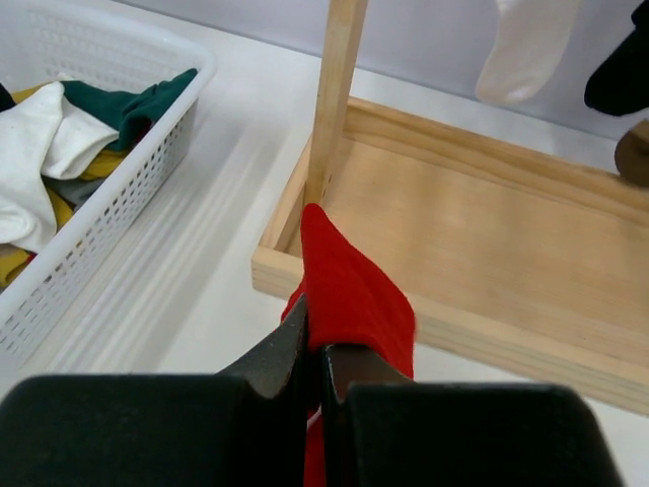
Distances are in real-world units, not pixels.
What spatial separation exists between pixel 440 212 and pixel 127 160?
0.303 metres

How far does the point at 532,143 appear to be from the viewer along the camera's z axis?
52.0 centimetres

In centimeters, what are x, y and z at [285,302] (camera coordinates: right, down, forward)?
(-3.4, 4.9, 35.1)

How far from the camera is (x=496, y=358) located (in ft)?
1.066

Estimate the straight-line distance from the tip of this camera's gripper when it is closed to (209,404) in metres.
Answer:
0.116

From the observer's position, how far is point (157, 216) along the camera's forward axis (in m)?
0.387

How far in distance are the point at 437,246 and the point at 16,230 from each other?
1.201 ft

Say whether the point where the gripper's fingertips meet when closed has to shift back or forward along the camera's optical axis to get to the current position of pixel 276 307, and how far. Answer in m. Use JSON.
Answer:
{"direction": "forward", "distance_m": 0.199}

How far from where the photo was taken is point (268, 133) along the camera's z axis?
0.470m

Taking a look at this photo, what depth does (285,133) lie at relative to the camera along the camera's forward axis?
473mm

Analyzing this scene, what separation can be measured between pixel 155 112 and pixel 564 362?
38.2cm

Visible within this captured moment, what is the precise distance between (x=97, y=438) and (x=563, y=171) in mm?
488

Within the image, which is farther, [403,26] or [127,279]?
[403,26]

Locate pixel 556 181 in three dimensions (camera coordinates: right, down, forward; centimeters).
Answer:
(25.6, -7.3, 43.4)

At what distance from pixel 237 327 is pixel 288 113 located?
0.938 feet

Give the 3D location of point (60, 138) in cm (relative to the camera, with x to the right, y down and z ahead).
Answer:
(-23.4, -9.6, 34.7)

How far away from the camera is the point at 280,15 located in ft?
1.867

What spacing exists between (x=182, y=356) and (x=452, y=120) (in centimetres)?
43.9

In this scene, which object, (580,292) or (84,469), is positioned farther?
(580,292)

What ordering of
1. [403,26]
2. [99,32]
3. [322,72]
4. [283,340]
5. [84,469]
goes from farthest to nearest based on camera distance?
[403,26] → [99,32] → [322,72] → [283,340] → [84,469]

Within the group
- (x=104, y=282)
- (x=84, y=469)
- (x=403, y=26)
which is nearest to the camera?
(x=84, y=469)

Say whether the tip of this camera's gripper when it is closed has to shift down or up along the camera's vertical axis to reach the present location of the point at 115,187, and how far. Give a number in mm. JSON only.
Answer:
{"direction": "up", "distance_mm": 61}

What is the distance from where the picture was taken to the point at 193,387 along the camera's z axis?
0.112 feet

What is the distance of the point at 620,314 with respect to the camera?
1.248ft

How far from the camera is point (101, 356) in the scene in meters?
0.308

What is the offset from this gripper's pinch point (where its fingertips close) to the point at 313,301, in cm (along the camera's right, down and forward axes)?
(0.1, -0.4, -3.1)
